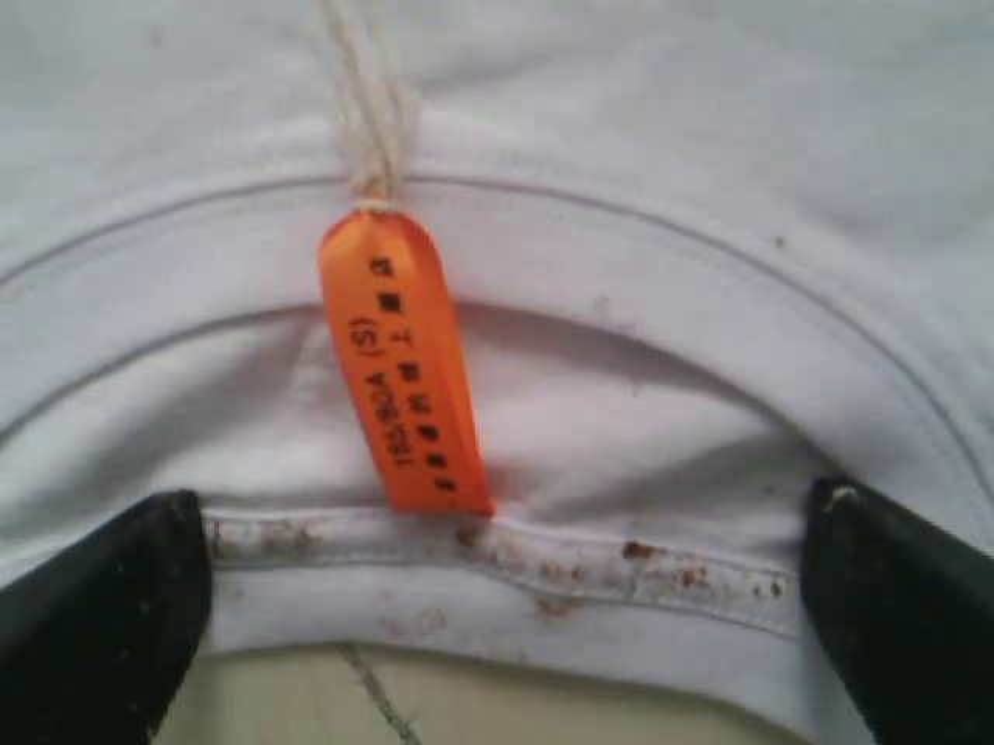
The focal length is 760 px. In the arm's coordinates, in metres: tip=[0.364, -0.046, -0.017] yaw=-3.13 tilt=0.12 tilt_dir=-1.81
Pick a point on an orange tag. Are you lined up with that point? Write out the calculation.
Orange tag: at (406, 371)
Spot straight below the gripper: (503, 533)
Error right in the picture ≈ -0.014 m
Error up in the picture ≈ 0.030 m
Picture right, in the arm's axes = (cos(yaw), sin(yaw)) = (cos(-3.13), sin(-3.13)) = (-1.000, -0.012)
Picture up, in the arm's axes = (-sin(yaw), cos(yaw)) = (0.012, -1.000)
Move = error right × picture right + error up × picture up = -0.014 × (-1.000, -0.012) + 0.030 × (0.012, -1.000) = (0.014, -0.030) m
Goal = tip + move = (0.364, -0.046) + (0.014, -0.030) = (0.378, -0.076) m
Length of the move = √(0.014² + (-0.030)²) = 0.033 m
Lined up (within 0.02 m)? 0.033 ≥ 0.02, so no
